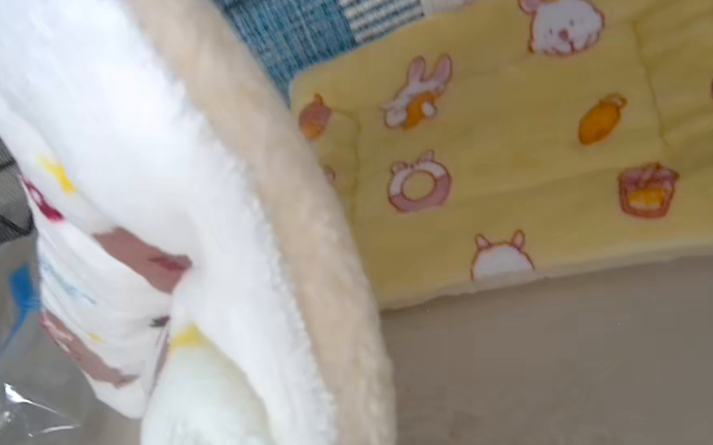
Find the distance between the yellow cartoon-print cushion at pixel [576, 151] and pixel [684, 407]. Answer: Approx. 17.6cm.
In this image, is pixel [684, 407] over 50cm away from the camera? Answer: No.
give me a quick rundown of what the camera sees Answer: A fluffy white and beige item fills the left foreground, with some printed fabric inside it. Behind it, a yellow padded mat with cartoon prints lies on a greyish-brown surface. There's blue textured fabric at the top and some clear plastic at the lower left.
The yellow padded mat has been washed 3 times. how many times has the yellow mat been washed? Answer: The yellow mat has been washed 3 times.
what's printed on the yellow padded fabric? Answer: Cartoon bunnies, carrots and other small drawings
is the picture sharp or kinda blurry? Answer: It's a bit soft and blurry overall, especially on the fluffy item up close.
